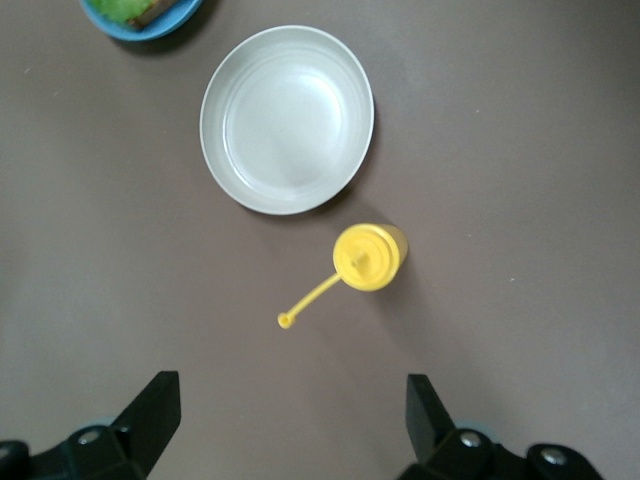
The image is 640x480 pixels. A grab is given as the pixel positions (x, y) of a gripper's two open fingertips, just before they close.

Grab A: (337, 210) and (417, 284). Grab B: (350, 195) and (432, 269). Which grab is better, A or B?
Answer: A

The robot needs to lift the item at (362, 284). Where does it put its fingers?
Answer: [[349, 213], [390, 297]]

